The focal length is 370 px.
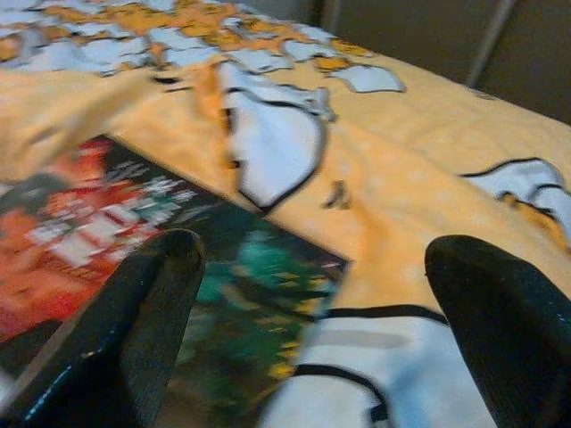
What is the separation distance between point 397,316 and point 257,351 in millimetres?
76

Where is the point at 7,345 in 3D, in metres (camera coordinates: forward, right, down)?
(0.165, -0.129, 0.060)

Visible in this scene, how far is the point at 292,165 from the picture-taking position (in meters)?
0.26

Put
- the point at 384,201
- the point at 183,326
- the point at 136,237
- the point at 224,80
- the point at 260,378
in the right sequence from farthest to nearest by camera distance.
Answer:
the point at 224,80
the point at 384,201
the point at 136,237
the point at 260,378
the point at 183,326

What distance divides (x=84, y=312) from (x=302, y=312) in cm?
13.8

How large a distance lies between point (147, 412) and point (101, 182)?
0.20 m

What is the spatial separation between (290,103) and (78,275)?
202mm

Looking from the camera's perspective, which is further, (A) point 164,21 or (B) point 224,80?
(A) point 164,21

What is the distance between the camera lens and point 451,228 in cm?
23.4

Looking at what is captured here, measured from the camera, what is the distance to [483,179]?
0.36 m

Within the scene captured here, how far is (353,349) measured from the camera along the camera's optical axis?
181mm

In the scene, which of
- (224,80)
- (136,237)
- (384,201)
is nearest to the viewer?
(136,237)

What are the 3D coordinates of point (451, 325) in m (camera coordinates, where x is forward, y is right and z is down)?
(0.093, 0.041, 0.028)

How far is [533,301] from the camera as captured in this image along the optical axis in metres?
0.07

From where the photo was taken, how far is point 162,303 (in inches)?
2.84

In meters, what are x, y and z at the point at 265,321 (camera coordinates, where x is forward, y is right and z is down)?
(0.184, -0.012, 0.055)

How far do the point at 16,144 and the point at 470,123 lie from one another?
48.9cm

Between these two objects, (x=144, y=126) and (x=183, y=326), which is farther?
(x=144, y=126)

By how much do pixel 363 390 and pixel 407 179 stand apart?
152mm

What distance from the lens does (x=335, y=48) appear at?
682 millimetres

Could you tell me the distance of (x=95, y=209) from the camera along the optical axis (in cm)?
22.0

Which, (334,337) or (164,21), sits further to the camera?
(164,21)

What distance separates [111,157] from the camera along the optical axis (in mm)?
248
